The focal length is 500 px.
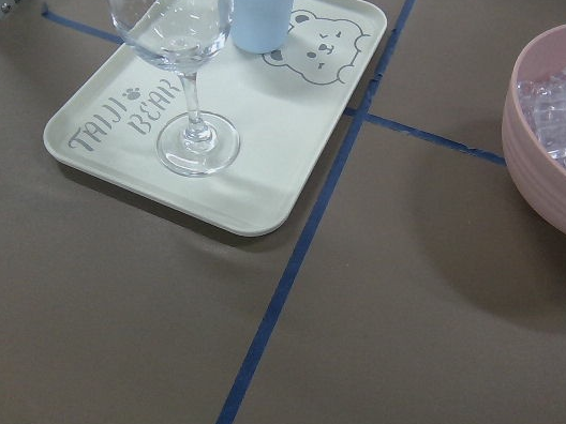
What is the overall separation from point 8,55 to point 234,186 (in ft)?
0.890

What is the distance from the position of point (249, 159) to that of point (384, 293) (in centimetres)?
16.1

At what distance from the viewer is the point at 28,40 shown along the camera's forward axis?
1.651 feet

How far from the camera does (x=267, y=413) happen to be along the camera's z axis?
1.057 ft

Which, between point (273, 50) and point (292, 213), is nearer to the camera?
point (292, 213)

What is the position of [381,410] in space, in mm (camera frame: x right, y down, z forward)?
(64, 130, 324)

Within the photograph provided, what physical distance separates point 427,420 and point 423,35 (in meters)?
0.384

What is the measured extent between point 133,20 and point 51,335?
0.707 ft

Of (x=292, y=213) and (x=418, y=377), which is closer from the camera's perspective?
(x=418, y=377)

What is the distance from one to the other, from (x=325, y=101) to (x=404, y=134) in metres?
0.080

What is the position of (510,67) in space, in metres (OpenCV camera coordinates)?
(0.232, -0.147, 0.499)

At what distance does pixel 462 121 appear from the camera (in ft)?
1.505

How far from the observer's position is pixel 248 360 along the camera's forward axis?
0.340 metres

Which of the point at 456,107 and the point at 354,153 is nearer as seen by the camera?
the point at 354,153

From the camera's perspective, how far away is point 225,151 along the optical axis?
1.416 feet

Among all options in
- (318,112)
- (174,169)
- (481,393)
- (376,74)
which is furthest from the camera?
(376,74)

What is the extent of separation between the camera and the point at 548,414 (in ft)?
1.059

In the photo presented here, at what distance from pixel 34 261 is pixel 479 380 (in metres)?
0.330

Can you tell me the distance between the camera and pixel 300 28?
1.704 ft

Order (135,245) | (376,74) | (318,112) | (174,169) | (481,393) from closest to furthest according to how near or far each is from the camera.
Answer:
1. (481,393)
2. (135,245)
3. (174,169)
4. (318,112)
5. (376,74)

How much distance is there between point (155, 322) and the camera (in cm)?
35.4

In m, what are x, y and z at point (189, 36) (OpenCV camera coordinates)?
(-0.058, -0.109, 0.313)

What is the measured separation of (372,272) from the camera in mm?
376
